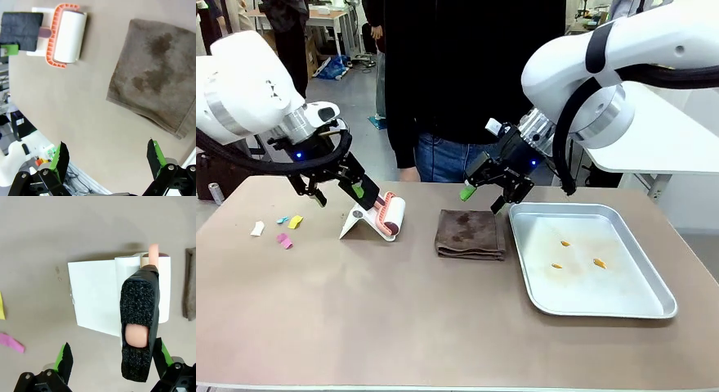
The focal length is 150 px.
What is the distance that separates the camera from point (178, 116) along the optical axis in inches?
8.38

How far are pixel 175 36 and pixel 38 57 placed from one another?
0.391 m

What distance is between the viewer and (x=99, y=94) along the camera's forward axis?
12.68 inches

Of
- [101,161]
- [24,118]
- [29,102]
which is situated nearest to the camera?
[101,161]

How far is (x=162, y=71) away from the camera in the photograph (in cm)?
21.9

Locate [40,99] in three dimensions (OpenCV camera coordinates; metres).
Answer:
(-0.196, 0.003, 0.486)

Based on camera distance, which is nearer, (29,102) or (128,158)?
(128,158)

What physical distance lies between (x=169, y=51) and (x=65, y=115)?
0.316 meters

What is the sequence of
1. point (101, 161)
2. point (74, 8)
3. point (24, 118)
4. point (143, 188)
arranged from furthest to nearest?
point (24, 118) > point (101, 161) > point (143, 188) > point (74, 8)

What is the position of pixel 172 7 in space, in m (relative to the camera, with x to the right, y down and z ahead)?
(0.118, -0.146, 0.186)

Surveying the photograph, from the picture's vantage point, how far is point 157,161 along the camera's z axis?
0.102 m

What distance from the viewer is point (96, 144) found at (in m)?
0.368

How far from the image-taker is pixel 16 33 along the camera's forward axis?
0.249 metres

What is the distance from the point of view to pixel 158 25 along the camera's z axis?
20.2 cm

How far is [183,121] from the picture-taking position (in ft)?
0.682

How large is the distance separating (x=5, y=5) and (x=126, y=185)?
12.155ft

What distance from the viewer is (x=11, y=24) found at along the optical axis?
0.236 meters

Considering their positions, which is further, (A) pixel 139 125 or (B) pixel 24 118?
(B) pixel 24 118

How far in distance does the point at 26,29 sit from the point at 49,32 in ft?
0.157

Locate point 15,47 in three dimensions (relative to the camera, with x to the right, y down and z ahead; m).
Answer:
(-0.166, -0.102, 0.257)

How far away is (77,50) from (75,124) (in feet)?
0.652

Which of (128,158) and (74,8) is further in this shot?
(128,158)

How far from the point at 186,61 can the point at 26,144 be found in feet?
2.275
